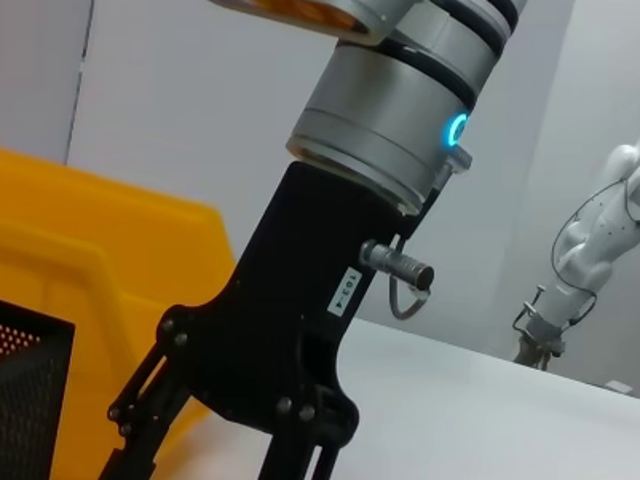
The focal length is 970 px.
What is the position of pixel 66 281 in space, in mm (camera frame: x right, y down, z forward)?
(-109, 18, 416)

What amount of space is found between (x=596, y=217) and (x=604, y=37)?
0.64 m

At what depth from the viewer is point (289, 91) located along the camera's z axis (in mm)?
842

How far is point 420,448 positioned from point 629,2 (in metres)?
2.05

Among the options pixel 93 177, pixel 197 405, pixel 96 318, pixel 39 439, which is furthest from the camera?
pixel 93 177

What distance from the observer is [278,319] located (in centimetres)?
35.4

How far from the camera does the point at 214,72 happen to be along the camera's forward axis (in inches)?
33.36

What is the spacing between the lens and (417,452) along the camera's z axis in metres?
0.59

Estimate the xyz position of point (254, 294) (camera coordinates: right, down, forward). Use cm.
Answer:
(-2.4, 2.0, 36.1)

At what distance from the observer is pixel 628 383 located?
2.57 meters

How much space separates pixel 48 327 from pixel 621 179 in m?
1.85

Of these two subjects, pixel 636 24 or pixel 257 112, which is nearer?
pixel 257 112

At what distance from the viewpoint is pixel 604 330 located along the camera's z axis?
8.393 ft

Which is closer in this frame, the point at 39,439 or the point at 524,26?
the point at 39,439

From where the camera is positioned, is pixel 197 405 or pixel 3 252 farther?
pixel 197 405

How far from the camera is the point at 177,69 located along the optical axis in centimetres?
85.1

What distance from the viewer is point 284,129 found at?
33.40 inches

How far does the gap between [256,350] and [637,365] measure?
2374 millimetres

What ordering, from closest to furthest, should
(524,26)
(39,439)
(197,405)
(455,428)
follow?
1. (39,439)
2. (197,405)
3. (455,428)
4. (524,26)

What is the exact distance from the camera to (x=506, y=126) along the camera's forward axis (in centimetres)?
82.3

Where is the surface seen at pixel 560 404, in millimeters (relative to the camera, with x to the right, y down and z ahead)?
(177, 121, 730)

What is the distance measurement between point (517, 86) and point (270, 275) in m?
0.51

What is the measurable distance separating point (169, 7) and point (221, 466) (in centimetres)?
46.7
